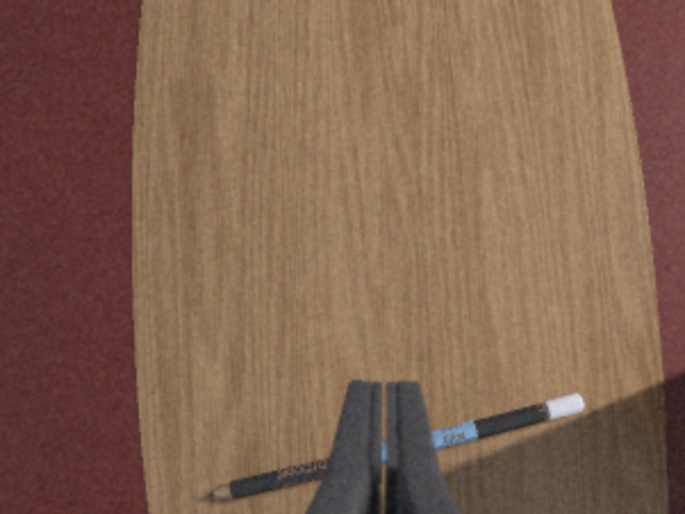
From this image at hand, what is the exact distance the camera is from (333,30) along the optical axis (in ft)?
0.850

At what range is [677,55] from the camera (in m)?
0.247

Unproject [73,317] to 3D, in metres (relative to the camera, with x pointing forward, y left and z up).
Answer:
(0.247, 0.108, -0.021)

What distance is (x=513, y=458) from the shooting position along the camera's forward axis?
22.3 cm

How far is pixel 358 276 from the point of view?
24.0 cm

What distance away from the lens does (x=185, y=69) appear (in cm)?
26.2

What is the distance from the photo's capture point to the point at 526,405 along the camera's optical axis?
226 millimetres

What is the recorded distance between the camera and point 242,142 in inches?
9.97

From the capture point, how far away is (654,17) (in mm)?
251
